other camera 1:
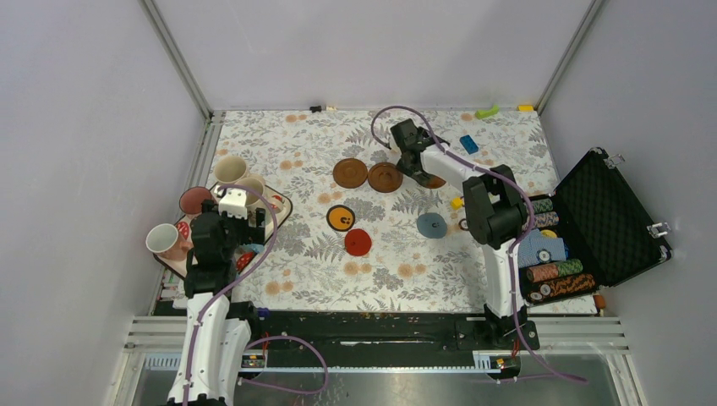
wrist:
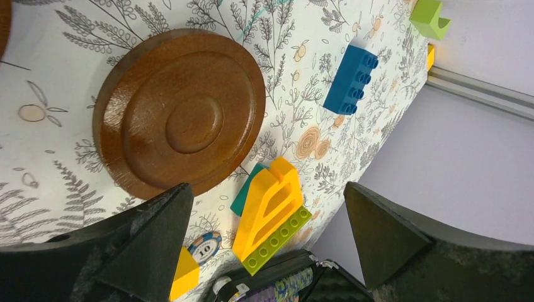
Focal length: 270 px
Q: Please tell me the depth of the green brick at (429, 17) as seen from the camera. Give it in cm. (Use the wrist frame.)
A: 30.9 centimeters
